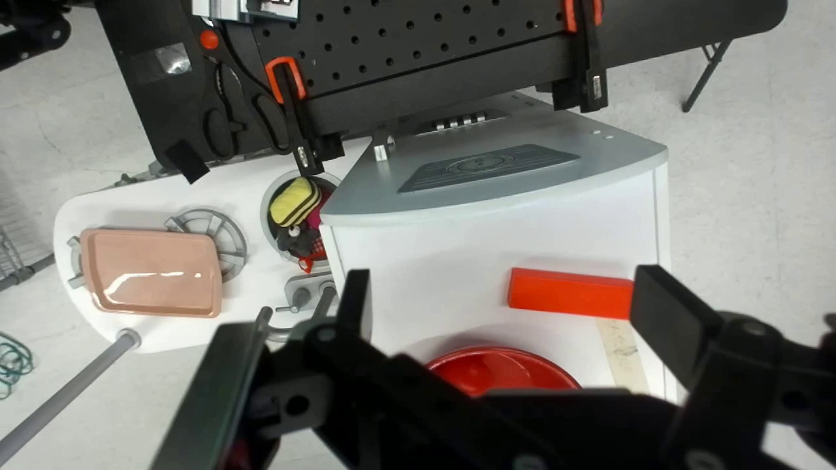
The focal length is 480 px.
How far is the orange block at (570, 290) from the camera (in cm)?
37.2
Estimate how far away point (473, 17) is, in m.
0.418
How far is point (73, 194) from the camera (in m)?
1.246
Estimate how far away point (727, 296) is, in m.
1.271
